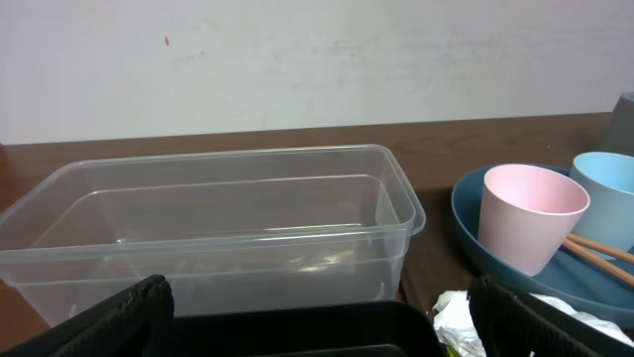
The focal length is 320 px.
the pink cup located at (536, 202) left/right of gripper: right
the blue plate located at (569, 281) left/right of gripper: right
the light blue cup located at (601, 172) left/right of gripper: right
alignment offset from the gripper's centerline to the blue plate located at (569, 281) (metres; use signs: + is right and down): 0.23, 0.14
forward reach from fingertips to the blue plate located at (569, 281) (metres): 0.15
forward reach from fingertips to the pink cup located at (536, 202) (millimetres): 183
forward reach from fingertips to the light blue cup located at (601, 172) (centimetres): 21
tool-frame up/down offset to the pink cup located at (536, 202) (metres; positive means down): 0.08
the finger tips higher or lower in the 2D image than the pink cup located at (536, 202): lower
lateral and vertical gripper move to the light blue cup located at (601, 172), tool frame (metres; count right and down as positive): 0.27, 0.06
